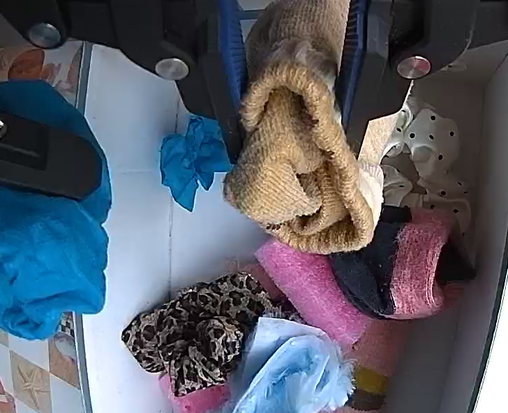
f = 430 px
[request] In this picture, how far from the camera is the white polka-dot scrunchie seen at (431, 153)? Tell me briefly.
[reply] Close to 20.0 cm.
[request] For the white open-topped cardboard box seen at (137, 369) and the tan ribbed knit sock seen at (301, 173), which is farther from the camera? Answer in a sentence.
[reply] I'd go with the white open-topped cardboard box.
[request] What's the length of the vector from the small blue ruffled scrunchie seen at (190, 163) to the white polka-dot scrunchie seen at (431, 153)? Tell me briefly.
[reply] About 13.9 cm, straight-line.
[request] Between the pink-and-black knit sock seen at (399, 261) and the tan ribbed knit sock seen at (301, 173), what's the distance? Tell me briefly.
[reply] Around 9.2 cm, point to point.
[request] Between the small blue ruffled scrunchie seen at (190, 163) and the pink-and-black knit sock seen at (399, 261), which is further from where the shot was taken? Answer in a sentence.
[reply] The farther one is the small blue ruffled scrunchie.
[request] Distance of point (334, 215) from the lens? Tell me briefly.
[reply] About 11.7 cm.
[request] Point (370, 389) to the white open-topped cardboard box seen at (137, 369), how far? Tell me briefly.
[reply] approx 15.5 cm
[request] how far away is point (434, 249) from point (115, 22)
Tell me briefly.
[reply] Looks like 15.3 cm.
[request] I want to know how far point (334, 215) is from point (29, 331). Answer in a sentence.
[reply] That's roughly 9.3 cm.
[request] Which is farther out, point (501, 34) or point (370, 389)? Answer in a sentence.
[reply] Point (370, 389) is further.
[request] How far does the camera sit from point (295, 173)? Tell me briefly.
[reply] 10.7 cm or so.
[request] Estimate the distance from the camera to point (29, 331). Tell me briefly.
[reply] Roughly 10.7 cm.
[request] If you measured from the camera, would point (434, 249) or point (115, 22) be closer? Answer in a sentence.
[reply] The nearer one is point (115, 22).
